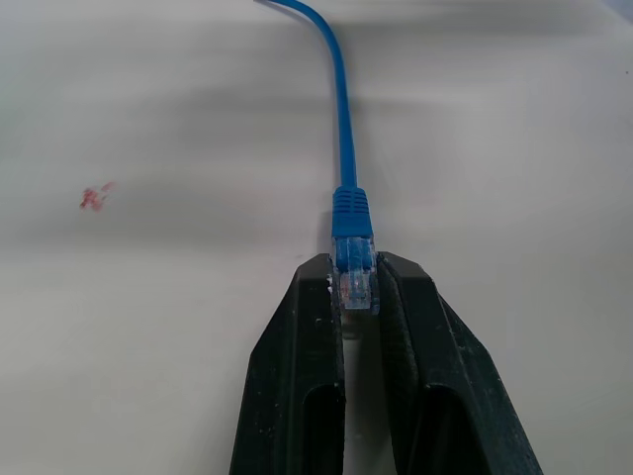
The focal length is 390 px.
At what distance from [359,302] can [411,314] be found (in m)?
0.020

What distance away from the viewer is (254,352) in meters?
0.067

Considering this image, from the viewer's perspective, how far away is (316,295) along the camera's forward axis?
7.4cm

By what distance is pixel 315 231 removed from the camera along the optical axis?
112 mm

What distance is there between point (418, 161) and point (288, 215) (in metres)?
0.046

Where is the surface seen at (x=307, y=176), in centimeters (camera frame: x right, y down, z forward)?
(-0.3, -1.9, 12.2)

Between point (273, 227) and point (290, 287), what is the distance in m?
0.039

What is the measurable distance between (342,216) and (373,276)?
19 millimetres

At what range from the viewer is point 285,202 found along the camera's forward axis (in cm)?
11.8

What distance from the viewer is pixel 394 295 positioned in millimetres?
76

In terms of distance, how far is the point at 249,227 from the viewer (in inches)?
4.49

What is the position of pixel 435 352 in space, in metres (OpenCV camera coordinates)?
(0.020, 0.019, 0.064)

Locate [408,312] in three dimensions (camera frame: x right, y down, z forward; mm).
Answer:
(17, 13, 70)

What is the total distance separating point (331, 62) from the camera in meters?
0.152

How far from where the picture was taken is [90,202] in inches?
4.82

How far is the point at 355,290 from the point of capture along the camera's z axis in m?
0.090
